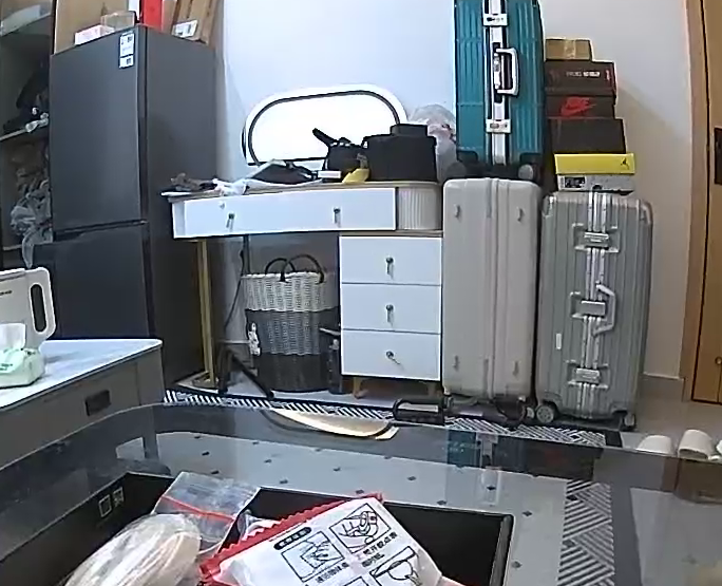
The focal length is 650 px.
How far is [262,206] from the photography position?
2.238 m

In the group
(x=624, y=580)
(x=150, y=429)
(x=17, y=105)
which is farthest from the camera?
(x=17, y=105)

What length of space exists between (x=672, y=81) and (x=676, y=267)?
72.3cm

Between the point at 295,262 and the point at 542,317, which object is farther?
the point at 295,262

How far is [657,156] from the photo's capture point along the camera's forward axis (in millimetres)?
2235

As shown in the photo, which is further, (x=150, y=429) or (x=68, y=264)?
(x=68, y=264)

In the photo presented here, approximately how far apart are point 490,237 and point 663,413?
2.873 feet

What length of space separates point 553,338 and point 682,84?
1.164 meters

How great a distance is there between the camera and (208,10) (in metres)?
2.672

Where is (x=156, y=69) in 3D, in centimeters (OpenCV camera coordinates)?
(-77.3, -92.2, 236.9)

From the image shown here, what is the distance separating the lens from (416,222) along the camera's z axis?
2117 millimetres

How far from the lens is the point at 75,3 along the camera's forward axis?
250.3cm

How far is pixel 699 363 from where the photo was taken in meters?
2.264

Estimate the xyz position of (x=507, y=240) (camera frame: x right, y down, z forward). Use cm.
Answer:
(44.6, -17.6, 198.1)

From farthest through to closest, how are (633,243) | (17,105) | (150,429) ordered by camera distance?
(17,105) → (633,243) → (150,429)

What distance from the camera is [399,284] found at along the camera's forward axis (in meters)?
2.140

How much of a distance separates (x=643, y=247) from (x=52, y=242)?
2.251 meters

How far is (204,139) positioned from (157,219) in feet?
1.510

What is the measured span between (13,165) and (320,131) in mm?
1483

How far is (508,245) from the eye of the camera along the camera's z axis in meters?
1.982

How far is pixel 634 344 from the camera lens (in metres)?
1.876

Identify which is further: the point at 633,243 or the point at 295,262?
the point at 295,262

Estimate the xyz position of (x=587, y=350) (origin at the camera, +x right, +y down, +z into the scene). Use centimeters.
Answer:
(69.4, 15.1, 191.4)
